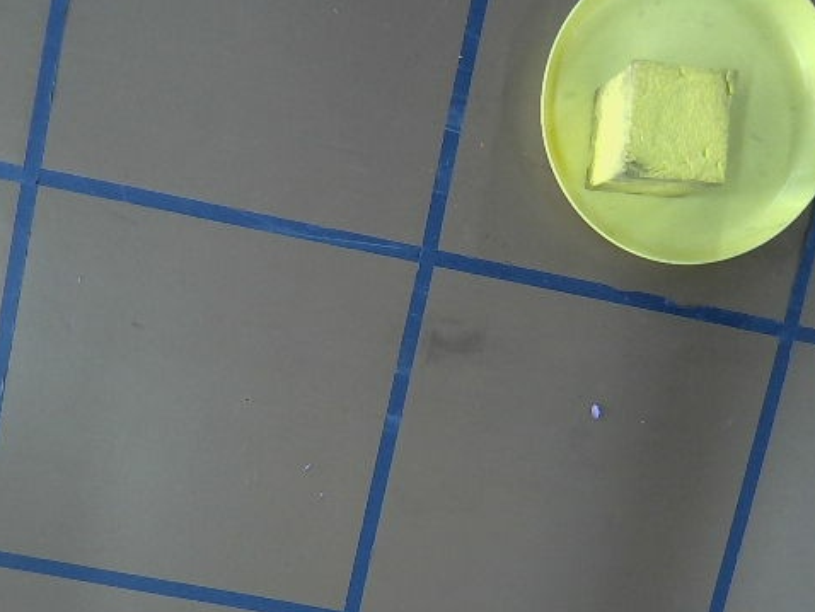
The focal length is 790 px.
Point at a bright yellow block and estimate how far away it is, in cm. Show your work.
Location: (662, 113)
Edge pixels: (594, 123), (728, 134)
Size in the image = √((728 - 594)² + (134 - 123)²) = 134 px
True size ≈ 7.5 cm
Distance = focal length · true size / size in the image = 790 · 7.5 / 134 = 44.2 cm
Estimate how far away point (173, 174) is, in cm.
47.6
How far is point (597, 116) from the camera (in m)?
0.47
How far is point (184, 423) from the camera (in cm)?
49.4
